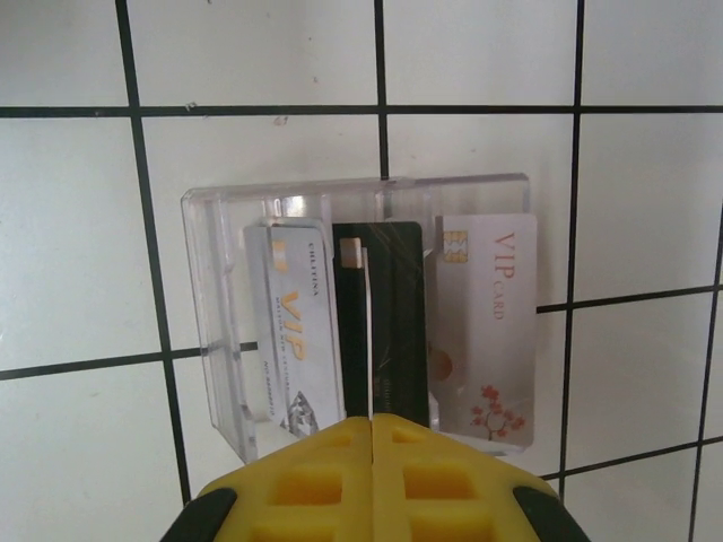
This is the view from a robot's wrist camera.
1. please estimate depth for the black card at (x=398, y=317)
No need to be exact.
About 15 cm
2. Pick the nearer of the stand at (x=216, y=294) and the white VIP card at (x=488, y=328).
The white VIP card
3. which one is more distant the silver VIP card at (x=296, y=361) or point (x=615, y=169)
Point (x=615, y=169)
